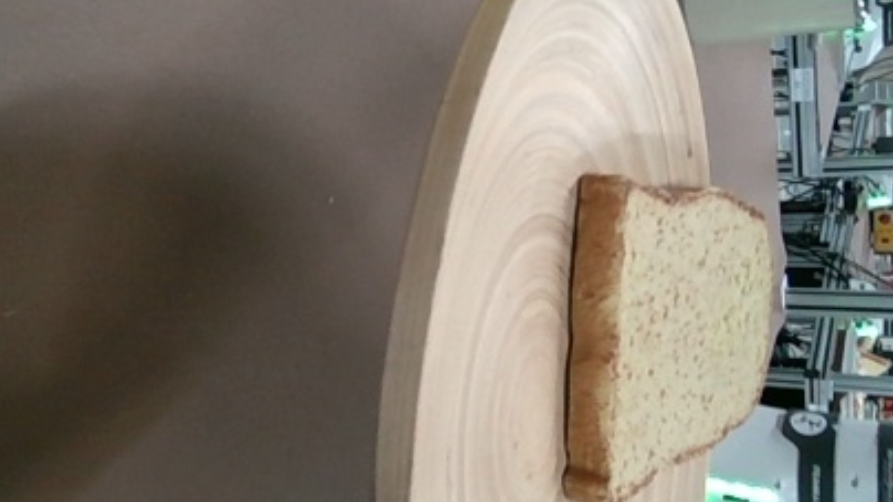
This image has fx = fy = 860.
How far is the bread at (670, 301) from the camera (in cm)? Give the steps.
Actual size ≈ 10.0 cm
Edges: (663, 468), (675, 192)
Size in the image = √((675 - 663)² + (468 - 192)²) = 276 px
Distance = focal length · actual size / size in the image = 860 · 10.0 / 276 = 31.2 cm
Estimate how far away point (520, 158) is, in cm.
24.5
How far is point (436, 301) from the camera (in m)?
0.151
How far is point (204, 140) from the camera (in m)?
0.303
